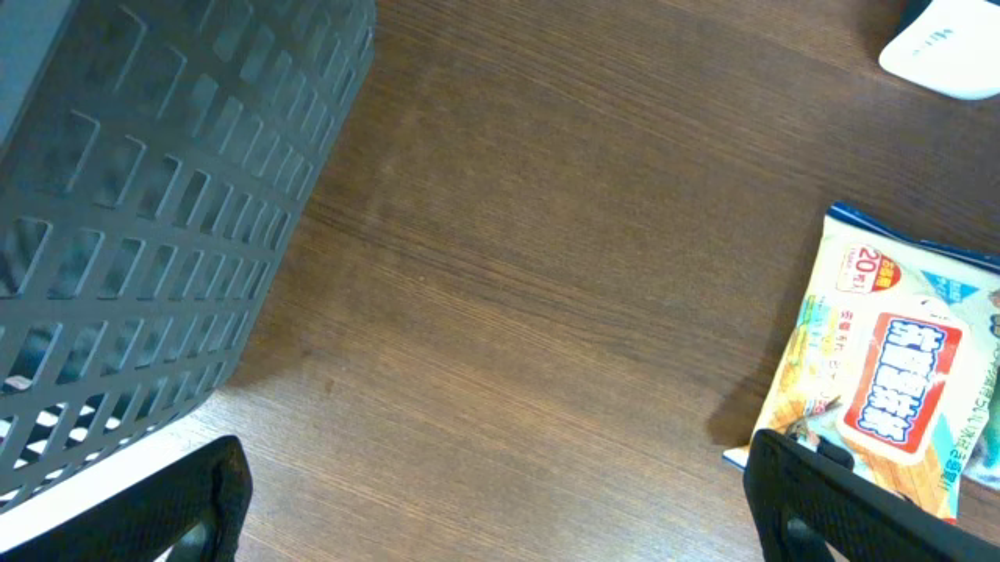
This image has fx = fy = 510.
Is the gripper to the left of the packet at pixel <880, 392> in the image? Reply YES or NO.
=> YES.
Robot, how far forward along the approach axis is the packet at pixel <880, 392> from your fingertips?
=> 21.6 centimetres.
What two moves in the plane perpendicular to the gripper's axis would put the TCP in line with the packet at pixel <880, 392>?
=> 27.1 centimetres right / 15.6 centimetres down.
